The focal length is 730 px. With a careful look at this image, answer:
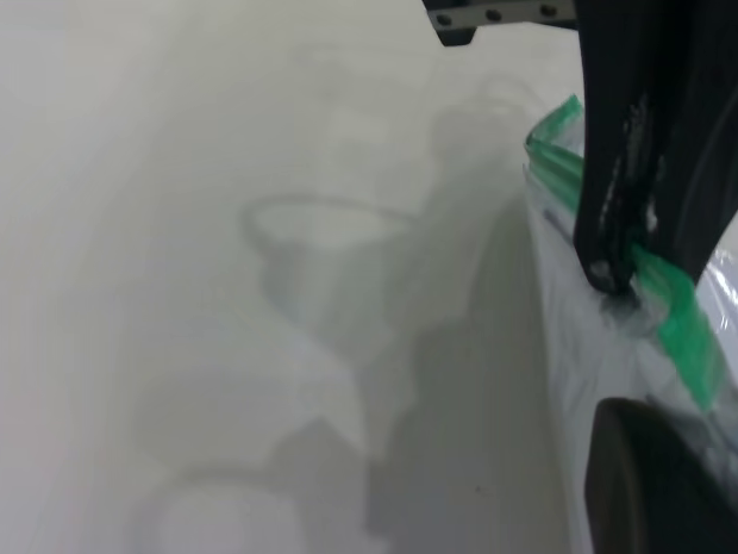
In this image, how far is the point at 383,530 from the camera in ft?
0.776

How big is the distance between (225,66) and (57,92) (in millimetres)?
83

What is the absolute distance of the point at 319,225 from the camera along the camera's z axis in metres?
0.326

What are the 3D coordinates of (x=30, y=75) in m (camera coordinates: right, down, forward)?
(-0.159, -0.095, 0.350)

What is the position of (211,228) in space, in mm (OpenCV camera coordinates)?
(-67, -21, 311)

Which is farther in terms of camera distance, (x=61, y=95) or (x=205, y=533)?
(x=61, y=95)

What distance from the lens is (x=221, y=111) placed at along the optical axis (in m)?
0.361

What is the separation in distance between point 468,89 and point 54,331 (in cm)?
25.5

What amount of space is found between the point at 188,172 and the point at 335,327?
4.08 inches

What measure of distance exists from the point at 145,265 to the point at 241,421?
0.261 feet

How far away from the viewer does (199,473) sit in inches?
9.35

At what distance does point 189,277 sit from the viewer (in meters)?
0.291

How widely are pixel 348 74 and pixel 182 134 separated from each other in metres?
0.100

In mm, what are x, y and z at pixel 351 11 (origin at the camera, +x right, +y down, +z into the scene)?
(-10, -158, 438)

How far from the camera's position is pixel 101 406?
0.246m

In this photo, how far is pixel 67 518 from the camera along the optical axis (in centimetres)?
21.8

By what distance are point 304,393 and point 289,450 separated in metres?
0.024

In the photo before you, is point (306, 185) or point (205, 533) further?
point (306, 185)

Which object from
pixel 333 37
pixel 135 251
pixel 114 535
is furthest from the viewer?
pixel 333 37

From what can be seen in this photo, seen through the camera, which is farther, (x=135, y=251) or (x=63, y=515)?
(x=135, y=251)

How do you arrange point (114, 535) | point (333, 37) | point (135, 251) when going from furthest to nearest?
point (333, 37)
point (135, 251)
point (114, 535)

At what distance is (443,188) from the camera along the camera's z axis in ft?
1.166

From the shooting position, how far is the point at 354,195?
0.343 meters
